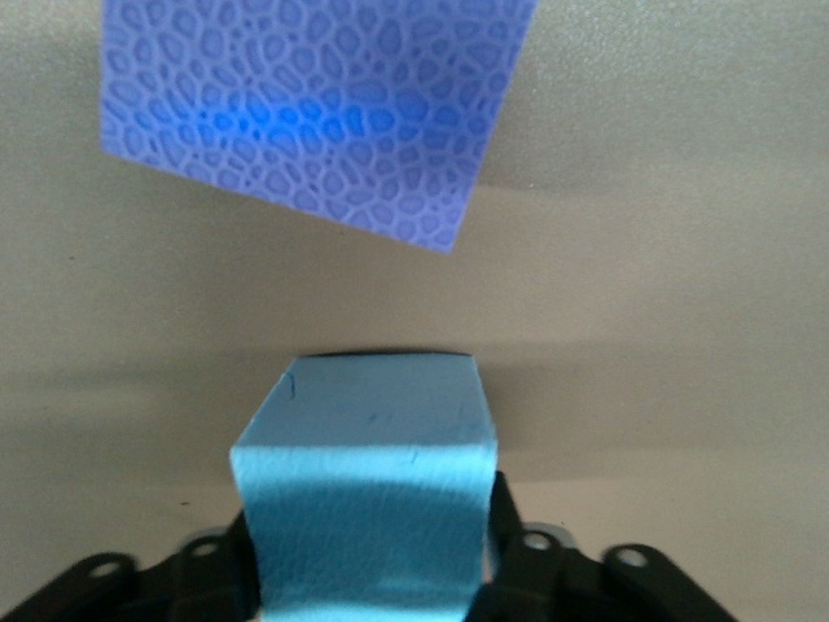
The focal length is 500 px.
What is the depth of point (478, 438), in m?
0.118
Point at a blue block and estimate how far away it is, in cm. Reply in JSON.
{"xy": [368, 499], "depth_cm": 11.9}
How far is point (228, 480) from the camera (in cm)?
21.2
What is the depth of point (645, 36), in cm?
13.1
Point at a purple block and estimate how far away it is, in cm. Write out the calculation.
Pixel: (312, 112)
Opposite edges: (100, 126), (494, 126)
Apparent span = 494 - 100 = 394 px
Actual span ≈ 6.1 cm
Depth = focal length * actual span / apparent span = 500 * 6.1 / 394 = 7.7 cm
